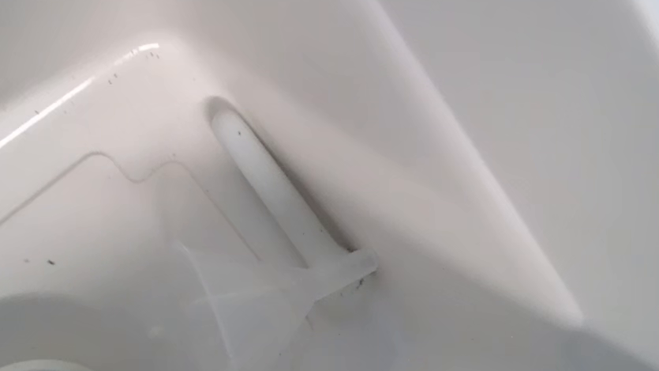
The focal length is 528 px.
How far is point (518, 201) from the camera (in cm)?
14.1
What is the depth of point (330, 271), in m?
0.232
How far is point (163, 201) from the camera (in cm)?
21.7
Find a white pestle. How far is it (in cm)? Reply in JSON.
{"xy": [282, 197], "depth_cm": 22.8}
